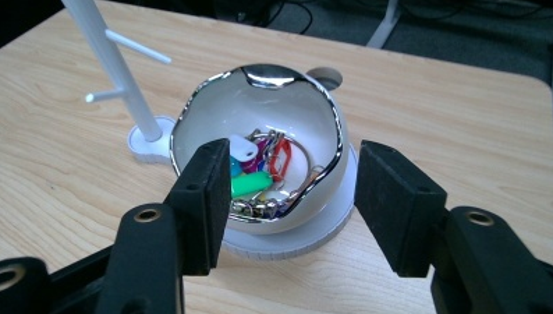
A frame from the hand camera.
**The white bowl located at (254, 115): how much farther than the pegged white post located at (106, 52)? A rough figure will do. Answer in a sentence.**
I'd say 47 millimetres.

**Work out how far point (536, 55) is from the camera's viewpoint. A rough figure will do. Tell me briefly.**
Looks like 1350 millimetres.

**Assess if point (34, 197) is at a larger distance from the camera than point (254, 80).**
yes

**Could you check which is nearer to the camera, point (9, 16) or point (13, 102)? Answer in a sentence.**
Point (13, 102) is nearer the lens.

**Tell me how far into the scene point (312, 275) sits, measured from the camera. A rough figure will do. Answer in a sentence.**
It's about 247 millimetres away.

